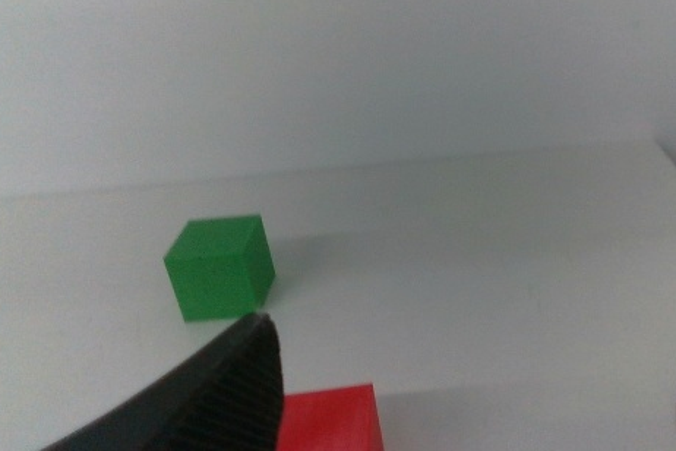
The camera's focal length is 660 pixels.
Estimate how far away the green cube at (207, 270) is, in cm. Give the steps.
Actual size ≈ 6.9 cm
Opposite edges: (170, 280), (270, 255)
Size in pixels = √((270 - 170)² + (280 - 255)²) = 103 px
Distance = focal length · actual size / size in pixels = 660 · 6.9 / 103 = 44.2 cm
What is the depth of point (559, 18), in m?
0.594
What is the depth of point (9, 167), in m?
0.633
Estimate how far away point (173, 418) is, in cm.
8.0
